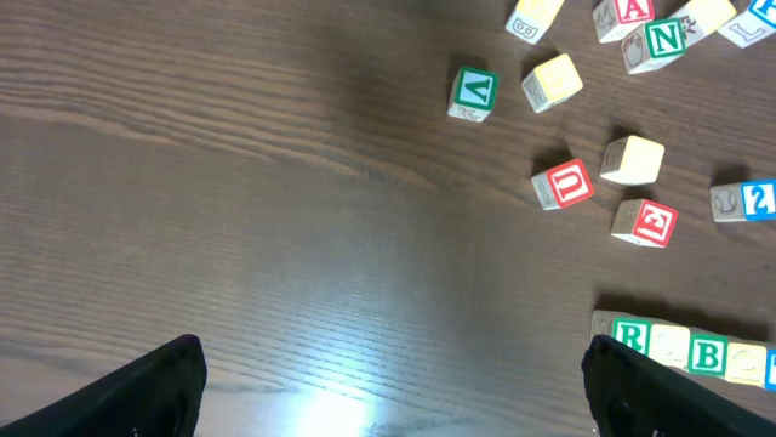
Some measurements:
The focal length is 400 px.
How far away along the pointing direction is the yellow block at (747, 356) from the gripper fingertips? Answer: 15.1 centimeters
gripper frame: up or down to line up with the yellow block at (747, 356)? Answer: down
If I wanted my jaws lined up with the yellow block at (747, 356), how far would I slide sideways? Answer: right by 27.2 centimeters
